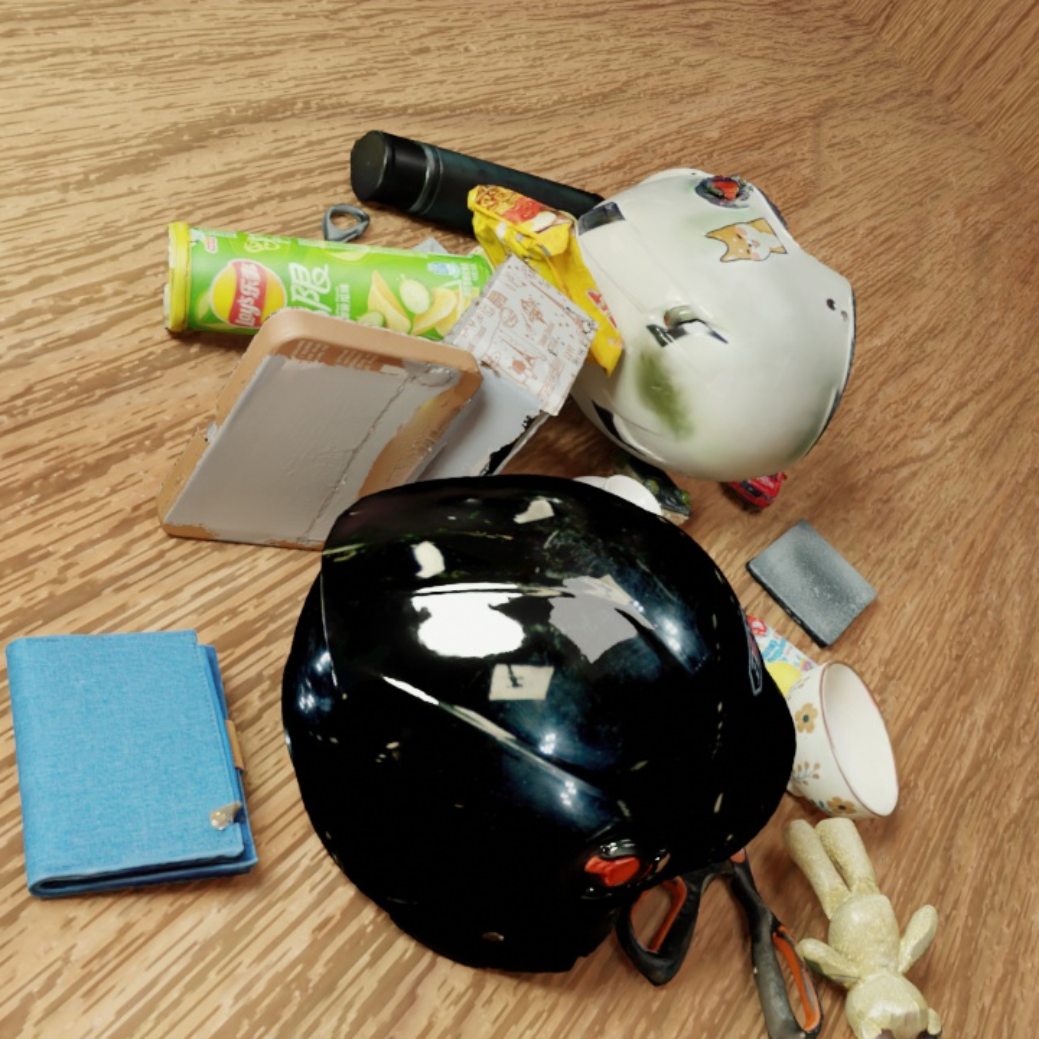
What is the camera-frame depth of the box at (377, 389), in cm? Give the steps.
Opposite edges: (159, 506), (589, 319)
Actual size parallel to the image plane ≈ 28.9 cm
Size in pixels = √((589 - 159)² + (506 - 319)²) = 469 px
Focal length ≈ 1320 px
Depth = focal length · actual size / size in pixels = 1320 · 28.9 / 469 = 81.3 cm
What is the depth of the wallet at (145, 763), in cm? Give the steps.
Opposite edges: (119, 633), (143, 885)
Actual size parallel to the image plane ≈ 12.3 cm
Size in pixels = √((143 - 119)² + (885 - 633)²) = 253 px
Depth = focal length · actual size / size in pixels = 1320 · 12.3 / 253 = 64.2 cm
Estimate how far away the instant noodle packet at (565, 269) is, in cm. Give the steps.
Opposite edges: (468, 191), (622, 345)
Actual size parallel to the image plane ≈ 15.2 cm
Size in pixels = √((622 - 468)² + (345 - 191)²) = 218 px
Depth = focal length · actual size / size in pixels = 1320 · 15.2 / 218 = 92.0 cm
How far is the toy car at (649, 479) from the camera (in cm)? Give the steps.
Opposite edges: (618, 453), (691, 517)
Actual size parallel to the image plane ≈ 7.8 cm
Size in pixels = √((691 - 618)² + (517 - 453)²) = 97 px
Depth = focal length · actual size / size in pixels = 1320 · 7.8 / 97 = 106.1 cm
